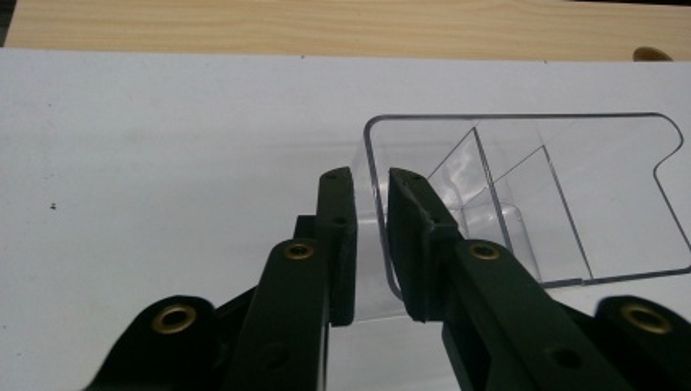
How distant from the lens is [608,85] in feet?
0.93

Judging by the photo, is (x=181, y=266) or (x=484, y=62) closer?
(x=181, y=266)

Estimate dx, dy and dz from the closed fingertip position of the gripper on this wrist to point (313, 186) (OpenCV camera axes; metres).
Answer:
(-0.029, -0.012, 0.104)

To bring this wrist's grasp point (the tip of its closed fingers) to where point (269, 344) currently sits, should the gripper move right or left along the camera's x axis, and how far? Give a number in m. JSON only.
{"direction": "left", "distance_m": 0.022}

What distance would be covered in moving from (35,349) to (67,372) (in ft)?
0.06

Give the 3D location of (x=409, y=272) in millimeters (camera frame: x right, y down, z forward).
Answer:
(16, 19, 86)

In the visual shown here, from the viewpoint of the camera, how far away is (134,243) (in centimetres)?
18.7

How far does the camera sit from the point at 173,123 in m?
0.22

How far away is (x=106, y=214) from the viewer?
0.19 meters

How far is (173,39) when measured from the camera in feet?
0.86

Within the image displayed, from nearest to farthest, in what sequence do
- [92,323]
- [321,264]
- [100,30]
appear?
[321,264] < [92,323] < [100,30]

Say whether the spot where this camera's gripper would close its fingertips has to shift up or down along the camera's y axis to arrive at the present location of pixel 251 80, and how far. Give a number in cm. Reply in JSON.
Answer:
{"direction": "up", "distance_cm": 8.4}

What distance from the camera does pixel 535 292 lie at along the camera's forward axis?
63 mm

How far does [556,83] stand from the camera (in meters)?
0.28

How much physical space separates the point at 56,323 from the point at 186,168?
0.322 ft

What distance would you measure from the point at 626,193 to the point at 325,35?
0.828 feet

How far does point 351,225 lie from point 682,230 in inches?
11.14

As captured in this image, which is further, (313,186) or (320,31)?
(320,31)

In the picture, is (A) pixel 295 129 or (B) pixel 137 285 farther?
(A) pixel 295 129

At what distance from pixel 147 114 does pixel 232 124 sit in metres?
0.05

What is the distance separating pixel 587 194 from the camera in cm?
24.2

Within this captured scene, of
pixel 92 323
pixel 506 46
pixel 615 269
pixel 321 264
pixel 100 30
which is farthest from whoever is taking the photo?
pixel 506 46

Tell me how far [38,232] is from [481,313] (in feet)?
0.72

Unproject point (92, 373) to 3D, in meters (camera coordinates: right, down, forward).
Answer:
(-0.117, 0.083, 0.162)

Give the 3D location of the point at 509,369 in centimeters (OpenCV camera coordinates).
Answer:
(2.4, 2.6, 5.2)

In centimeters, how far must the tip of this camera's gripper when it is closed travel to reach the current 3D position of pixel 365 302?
9.8

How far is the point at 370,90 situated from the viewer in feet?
0.82
